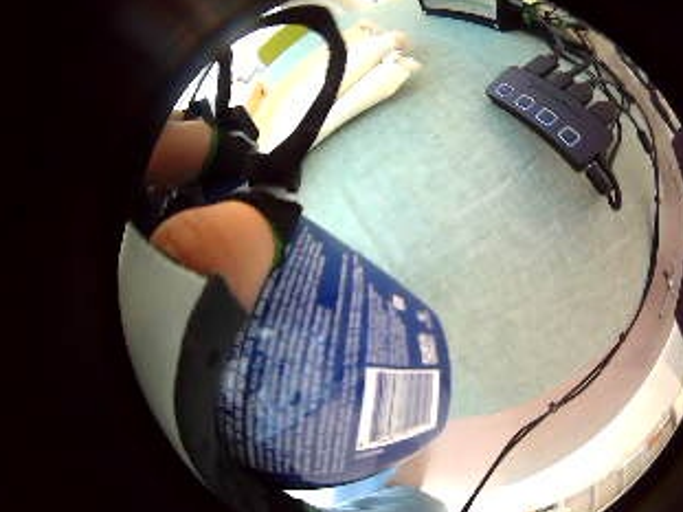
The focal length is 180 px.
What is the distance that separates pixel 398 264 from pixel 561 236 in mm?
126

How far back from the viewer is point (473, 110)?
8.0 cm

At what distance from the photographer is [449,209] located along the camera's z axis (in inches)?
4.16

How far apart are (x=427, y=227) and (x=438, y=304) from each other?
0.196 feet

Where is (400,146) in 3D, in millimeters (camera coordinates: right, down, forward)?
(40, -88, 121)

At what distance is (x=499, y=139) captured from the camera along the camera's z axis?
72mm

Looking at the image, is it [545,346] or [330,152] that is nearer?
[545,346]

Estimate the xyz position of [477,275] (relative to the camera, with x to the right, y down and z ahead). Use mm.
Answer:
(93, 14, 99)

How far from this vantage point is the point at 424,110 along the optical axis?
10.4cm

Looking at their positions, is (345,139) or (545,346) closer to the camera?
(545,346)

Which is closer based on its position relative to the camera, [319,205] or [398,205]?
[398,205]

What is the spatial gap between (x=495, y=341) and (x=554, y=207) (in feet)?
0.373

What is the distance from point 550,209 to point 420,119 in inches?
4.73

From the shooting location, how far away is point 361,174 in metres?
0.145

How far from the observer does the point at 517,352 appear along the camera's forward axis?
0.263 feet

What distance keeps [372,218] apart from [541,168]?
13.6cm

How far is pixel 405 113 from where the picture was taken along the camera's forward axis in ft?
0.374

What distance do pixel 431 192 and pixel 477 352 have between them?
137mm

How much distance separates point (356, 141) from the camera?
14.4 cm

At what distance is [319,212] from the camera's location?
0.180 m

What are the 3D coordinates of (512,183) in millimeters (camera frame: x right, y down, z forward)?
(107, -52, 73)
